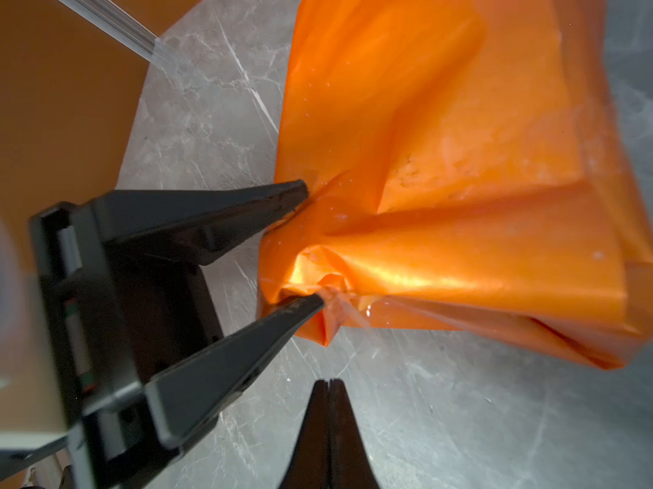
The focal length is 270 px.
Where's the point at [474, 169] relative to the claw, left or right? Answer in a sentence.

To grasp the point at [474, 169], the jaws have to slide right.

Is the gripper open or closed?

At least partly open

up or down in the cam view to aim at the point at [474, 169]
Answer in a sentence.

Aiming the end effector at the point at [474, 169] requires, in the camera image, a move up.

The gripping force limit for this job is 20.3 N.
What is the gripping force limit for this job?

The gripping force limit is 20.3 N.

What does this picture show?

A black robotic gripper is at the edge of a crumpled, shiny plastic-looking bag or sheet lying on a marbled surface.

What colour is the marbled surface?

The marbled surface is grey.

